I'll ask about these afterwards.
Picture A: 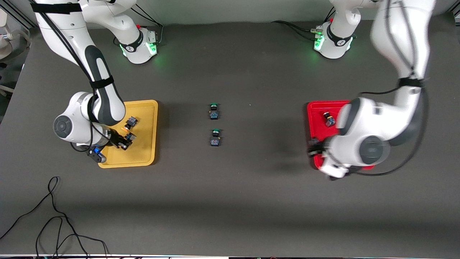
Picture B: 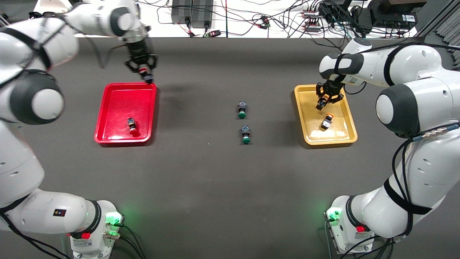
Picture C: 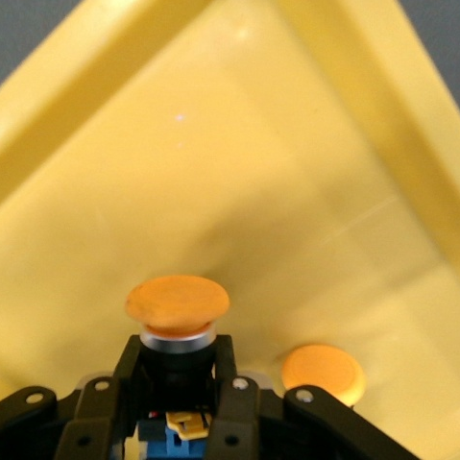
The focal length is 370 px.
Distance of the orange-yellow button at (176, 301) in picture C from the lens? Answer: 5.5 inches
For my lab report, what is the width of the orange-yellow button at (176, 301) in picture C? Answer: 1.5 inches
